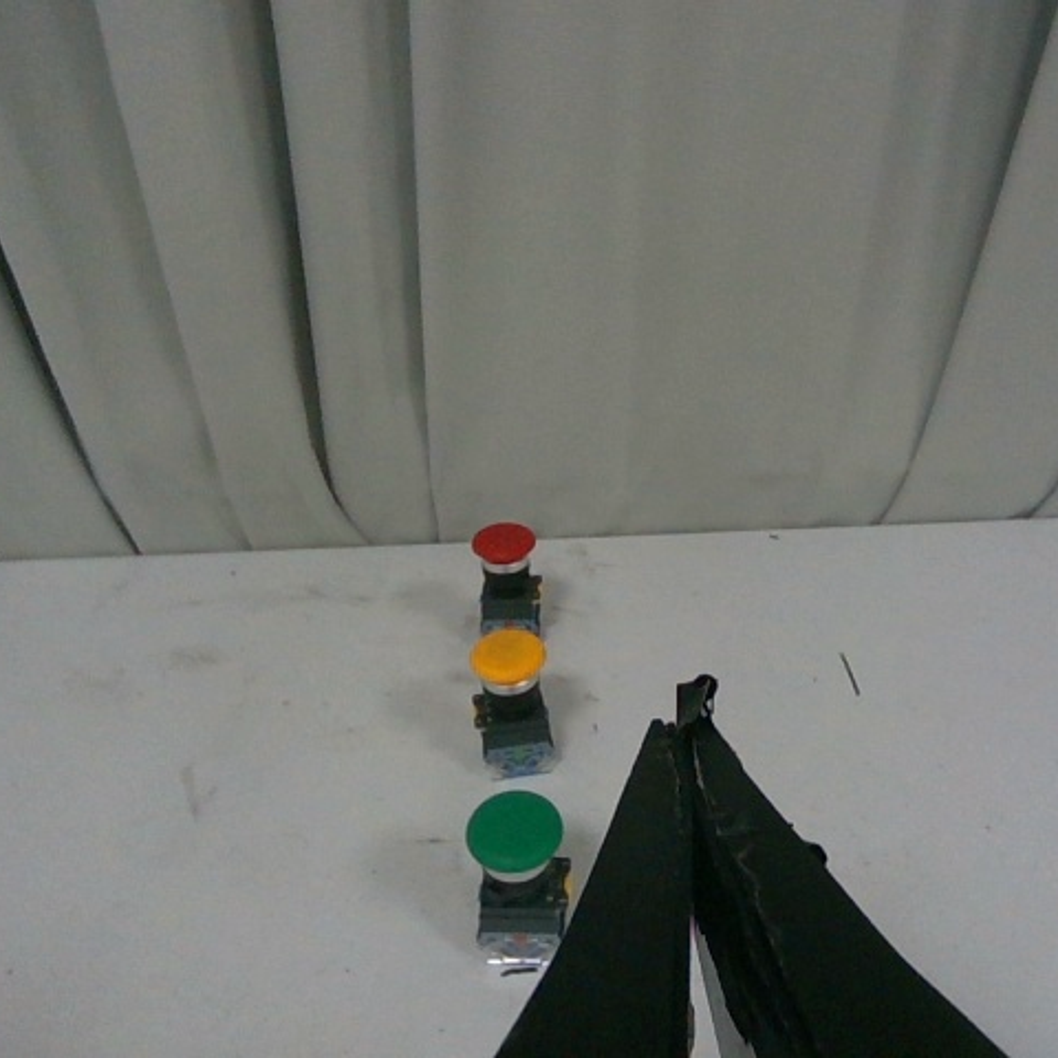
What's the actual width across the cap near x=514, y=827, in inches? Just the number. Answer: 1.5
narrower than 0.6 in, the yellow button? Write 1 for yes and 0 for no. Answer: 0
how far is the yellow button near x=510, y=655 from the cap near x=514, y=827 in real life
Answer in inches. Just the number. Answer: 4.2
